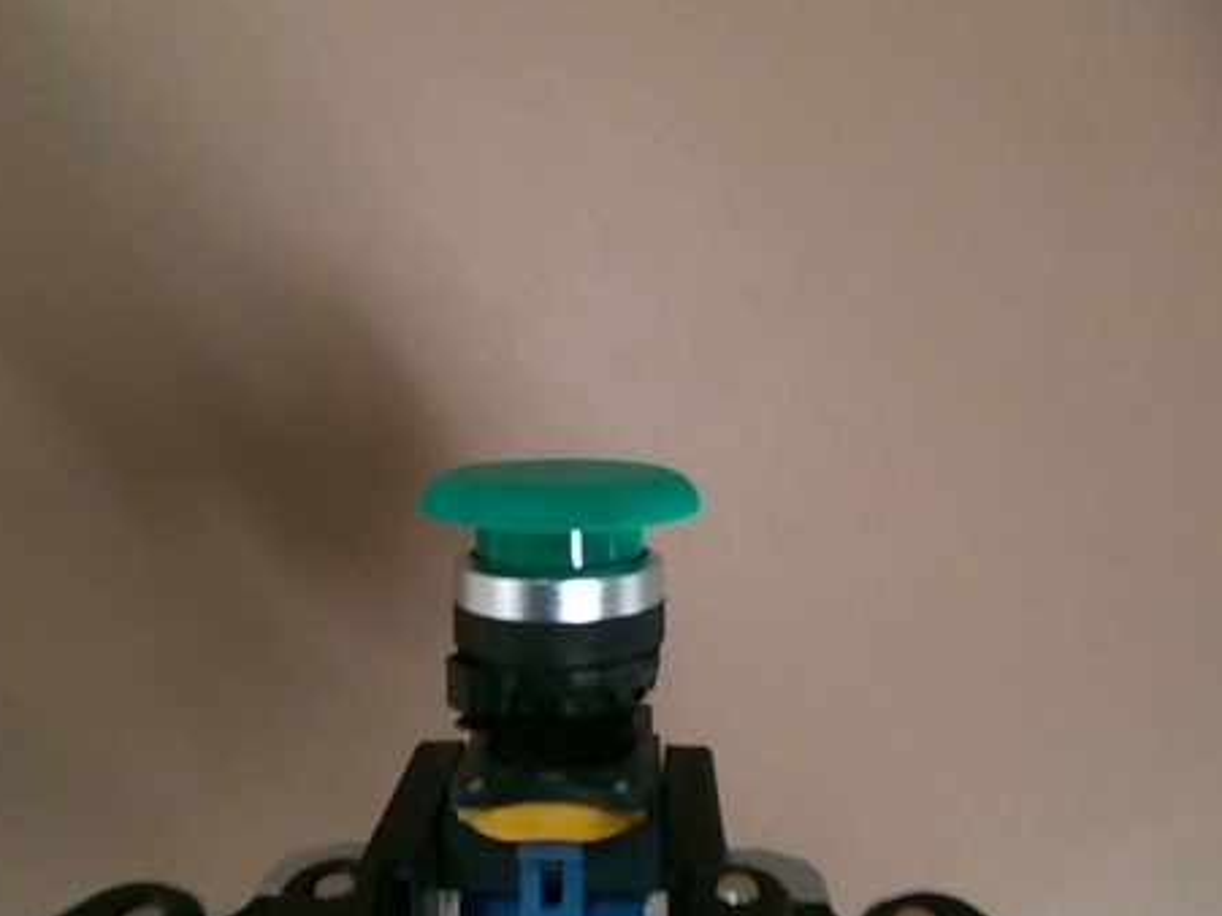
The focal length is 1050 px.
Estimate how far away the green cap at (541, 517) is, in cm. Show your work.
Physical span ≈ 3.5 cm
Edge pixels: (432, 517), (684, 517)
Span in the image = 684 − 432 = 252 px
Distance from the camera = focal length × physical span ÷ span in the image = 1050 × 3.5 ÷ 252 = 14.6 cm
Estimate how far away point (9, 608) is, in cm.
29.4
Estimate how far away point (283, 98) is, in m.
0.292
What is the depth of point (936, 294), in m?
0.332
